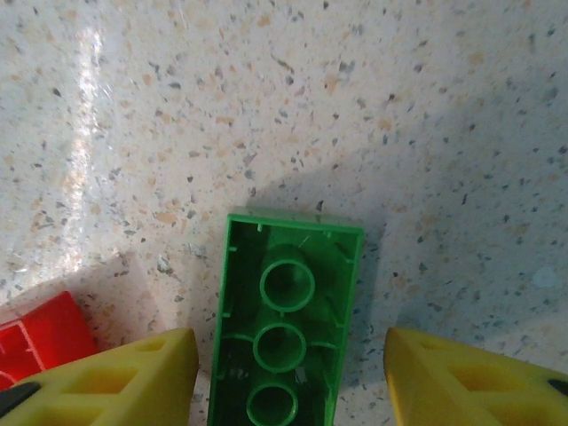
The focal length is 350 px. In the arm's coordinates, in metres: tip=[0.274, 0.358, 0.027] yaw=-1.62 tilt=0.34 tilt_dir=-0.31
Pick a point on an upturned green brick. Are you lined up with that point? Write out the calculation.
Upturned green brick: at (284, 319)
Going straight down, the gripper lands at: (290, 345)
Gap right in the picture: about -0.001 m
Gap up in the picture: about 0.010 m
Picture right, in the arm's axes = (cos(yaw), sin(yaw)) = (cos(-1.62), sin(-1.62)) = (-0.049, -0.999)
Picture up, in the arm's axes = (-sin(yaw), cos(yaw)) = (0.999, -0.049)
Move = gap right * picture right + gap up * picture up = -0.001 * (-0.049, -0.999) + 0.010 * (0.999, -0.049) = (0.010, 0.001) m
Target = tip + move = (0.274, 0.358) + (0.010, 0.001) = (0.284, 0.359) m
Distance to move = sqrt(0.010^2 + 0.001^2) = 0.010 m
Lined up (within 0.02 m)? 0.010 < 0.02, so yes
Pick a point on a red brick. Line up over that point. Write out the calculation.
Red brick: at (40, 342)
Going straight down, the gripper lands at: (290, 345)
Gap right in the picture: about -0.060 m
Gap up in the picture: about 0.007 m
Picture right, in the arm's axes = (cos(yaw), sin(yaw)) = (cos(-1.62), sin(-1.62)) = (-0.049, -0.999)
Picture up, in the arm's axes = (-sin(yaw), cos(yaw)) = (0.999, -0.049)
Move = gap right * picture right + gap up * picture up = -0.060 * (-0.049, -0.999) + 0.007 * (0.999, -0.049) = (0.010, 0.060) m
Target = tip + move = (0.274, 0.358) + (0.010, 0.060) = (0.284, 0.418) m
Distance to move = sqrt(0.010^2 + 0.060^2) = 0.061 m
Lined up before the move (within 0.02 m)? 0.061 >= 0.02, so no
